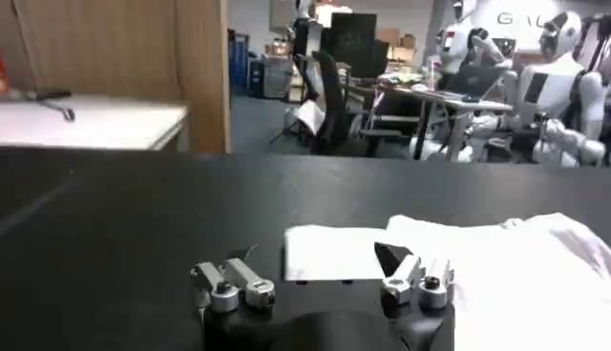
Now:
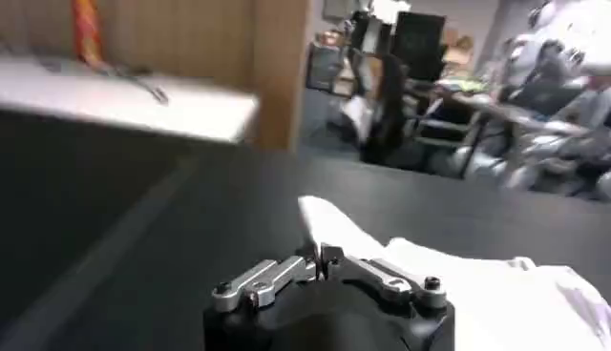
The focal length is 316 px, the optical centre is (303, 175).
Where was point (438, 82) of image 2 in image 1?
[380, 77]
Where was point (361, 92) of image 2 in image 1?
[313, 97]
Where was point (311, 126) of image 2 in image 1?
[268, 134]
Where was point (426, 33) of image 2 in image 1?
[360, 32]
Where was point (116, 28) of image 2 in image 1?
[26, 51]
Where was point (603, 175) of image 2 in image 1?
[535, 146]
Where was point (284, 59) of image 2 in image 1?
[208, 65]
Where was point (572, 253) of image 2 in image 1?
[470, 210]
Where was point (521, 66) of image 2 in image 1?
[455, 55]
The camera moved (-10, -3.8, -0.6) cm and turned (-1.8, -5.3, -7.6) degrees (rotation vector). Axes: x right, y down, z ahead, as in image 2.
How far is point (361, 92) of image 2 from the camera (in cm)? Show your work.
Same point in image 1: (313, 97)
Lens distortion: small
Corrected for the turn = (313, 97) rotated by (1.8, 5.3, 7.6) degrees = (354, 90)
Disparity in x = 354 − 361 = -7 px, too small to triangulate
Estimated depth ≈ 370.8 cm
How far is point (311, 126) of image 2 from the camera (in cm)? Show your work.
Same point in image 1: (268, 134)
Lens distortion: small
Corrected for the turn = (268, 134) rotated by (1.8, 5.3, 7.6) degrees = (304, 122)
Disparity in x = 304 − 311 = -7 px, too small to triangulate
Estimated depth ≈ 389.2 cm
